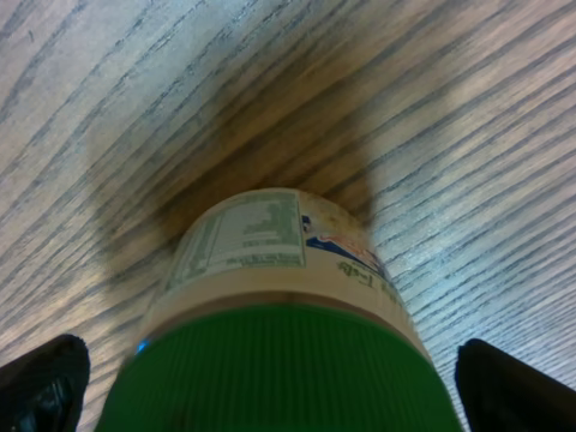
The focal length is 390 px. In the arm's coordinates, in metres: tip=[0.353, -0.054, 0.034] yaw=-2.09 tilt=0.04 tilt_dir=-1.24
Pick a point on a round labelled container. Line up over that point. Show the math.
Round labelled container: pixel (280, 346)
Spot straight below the gripper: (272, 269)
Gap right in the picture ≈ 0.000 m
Gap up in the picture ≈ 0.023 m (as if seen from straight overhead; perspective puts the point's pixel below the landing spot)
Picture right, in the arm's axes = (cos(yaw), sin(yaw)) = (cos(-2.09), sin(-2.09)) = (-0.496, -0.868)
Picture up, in the arm's axes = (-sin(yaw), cos(yaw)) = (0.868, -0.496)
Move = gap right × picture right + gap up × picture up = 0.000 × (-0.496, -0.868) + 0.023 × (0.868, -0.496) = (0.020, -0.011) m
Target = tip + move = (0.353, -0.054) + (0.020, -0.011) = (0.373, -0.065) m
Length of the move = √(0.020² + (-0.011)²) = 0.023 m
Lined up before the move (within 0.02 m)? 0.023 ≥ 0.02, so no
